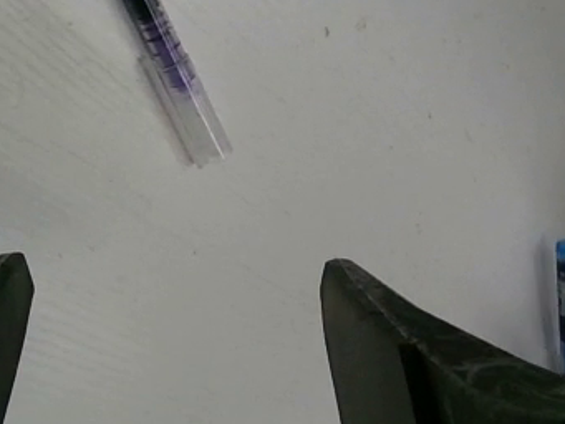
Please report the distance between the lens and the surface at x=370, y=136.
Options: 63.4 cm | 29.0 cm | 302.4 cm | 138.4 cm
29.0 cm
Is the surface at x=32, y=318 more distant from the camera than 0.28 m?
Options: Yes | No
No
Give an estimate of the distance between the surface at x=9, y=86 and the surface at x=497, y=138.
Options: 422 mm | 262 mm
262 mm
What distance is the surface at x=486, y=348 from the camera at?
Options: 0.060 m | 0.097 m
0.097 m
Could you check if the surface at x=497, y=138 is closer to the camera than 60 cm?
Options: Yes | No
Yes
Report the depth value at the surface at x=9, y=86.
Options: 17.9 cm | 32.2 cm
17.9 cm
